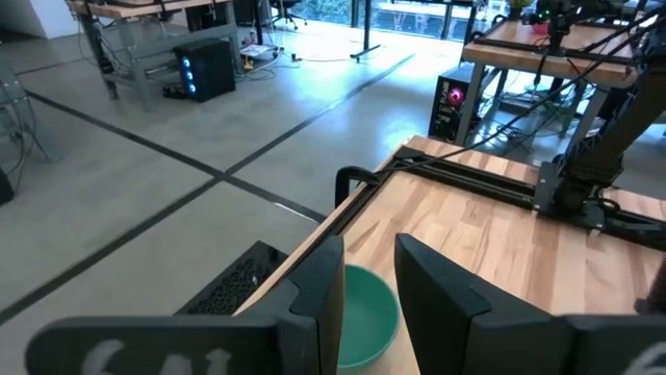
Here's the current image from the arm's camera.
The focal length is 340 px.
Along the tool axis, the teal bowl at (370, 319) sits beyond the tool tip by 27.8 cm.
The TCP must translate sideways to align with the teal bowl, by 3.7 cm to the right.
In the wrist camera frame, the gripper points at the teal bowl by going down.
